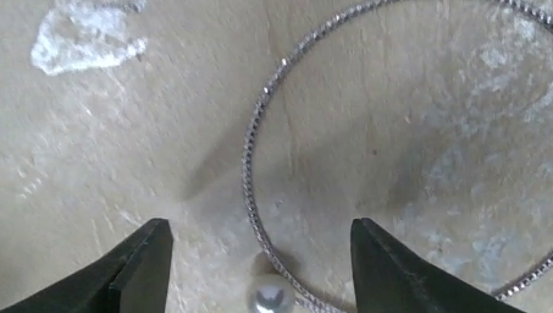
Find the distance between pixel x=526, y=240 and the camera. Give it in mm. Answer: About 158mm.
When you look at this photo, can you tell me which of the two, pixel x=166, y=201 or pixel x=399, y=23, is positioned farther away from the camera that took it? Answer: Pixel x=166, y=201.
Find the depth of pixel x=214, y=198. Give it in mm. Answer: About 160mm.
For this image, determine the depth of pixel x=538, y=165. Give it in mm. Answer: About 149mm.
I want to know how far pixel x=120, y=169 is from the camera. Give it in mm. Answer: About 159mm.
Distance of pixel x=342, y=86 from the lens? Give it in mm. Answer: About 145mm.
